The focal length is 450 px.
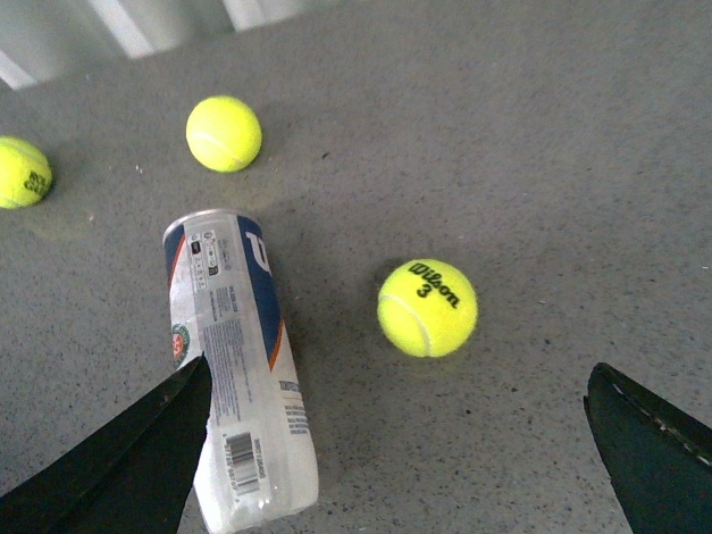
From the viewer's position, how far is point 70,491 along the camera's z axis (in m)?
0.062

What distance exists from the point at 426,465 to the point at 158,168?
378mm

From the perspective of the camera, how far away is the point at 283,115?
469mm

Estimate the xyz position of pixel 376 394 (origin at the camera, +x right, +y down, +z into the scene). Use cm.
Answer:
(1.4, 9.1, 32.0)

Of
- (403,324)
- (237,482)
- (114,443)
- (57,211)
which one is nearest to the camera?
(114,443)

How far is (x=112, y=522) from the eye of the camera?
0.068 meters

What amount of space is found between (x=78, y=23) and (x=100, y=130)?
0.147 meters

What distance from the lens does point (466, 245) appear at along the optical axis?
36.5 cm

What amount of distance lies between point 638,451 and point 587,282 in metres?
0.280

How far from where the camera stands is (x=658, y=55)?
43.0 centimetres

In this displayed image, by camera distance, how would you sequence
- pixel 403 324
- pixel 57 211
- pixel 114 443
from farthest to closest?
pixel 57 211 > pixel 403 324 > pixel 114 443

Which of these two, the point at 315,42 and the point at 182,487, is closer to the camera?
the point at 182,487

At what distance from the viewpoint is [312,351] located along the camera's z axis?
0.343 m

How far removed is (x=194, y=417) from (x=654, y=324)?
1.072 feet

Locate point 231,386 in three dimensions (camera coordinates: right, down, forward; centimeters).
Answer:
(-7.2, 6.9, 25.9)

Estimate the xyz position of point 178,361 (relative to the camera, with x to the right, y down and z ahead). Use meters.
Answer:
(-0.109, 0.058, 0.276)

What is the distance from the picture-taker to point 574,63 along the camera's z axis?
441 mm

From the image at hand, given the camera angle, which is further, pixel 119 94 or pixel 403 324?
pixel 119 94

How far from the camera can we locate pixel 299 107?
470 millimetres

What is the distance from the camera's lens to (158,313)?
0.381 metres

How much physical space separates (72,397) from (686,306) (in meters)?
0.469

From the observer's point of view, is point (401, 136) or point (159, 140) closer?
point (401, 136)

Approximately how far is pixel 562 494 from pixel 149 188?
1.432 ft
